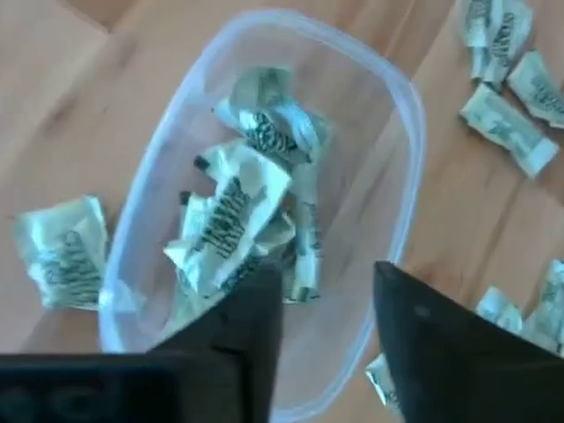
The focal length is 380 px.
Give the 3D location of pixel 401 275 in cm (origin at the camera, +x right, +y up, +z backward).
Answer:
(3.0, -1.6, -9.3)

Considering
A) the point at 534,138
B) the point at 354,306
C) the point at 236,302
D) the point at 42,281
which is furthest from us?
the point at 534,138

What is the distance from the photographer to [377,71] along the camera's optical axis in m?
0.20

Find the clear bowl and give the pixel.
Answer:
[401,154]

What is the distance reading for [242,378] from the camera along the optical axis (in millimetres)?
61

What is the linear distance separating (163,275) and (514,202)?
0.653ft

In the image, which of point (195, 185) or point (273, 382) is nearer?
point (273, 382)

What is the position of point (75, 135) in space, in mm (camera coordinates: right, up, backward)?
(-87, 32, -165)

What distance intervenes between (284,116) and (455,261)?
123 mm

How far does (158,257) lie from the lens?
169 mm

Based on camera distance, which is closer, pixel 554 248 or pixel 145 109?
pixel 145 109

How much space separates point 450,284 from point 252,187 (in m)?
0.12

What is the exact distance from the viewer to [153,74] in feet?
0.57

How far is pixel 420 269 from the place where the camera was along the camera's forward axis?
201 mm

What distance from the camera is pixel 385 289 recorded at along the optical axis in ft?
0.30

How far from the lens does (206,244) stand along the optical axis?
0.16 metres

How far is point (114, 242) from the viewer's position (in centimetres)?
16.5
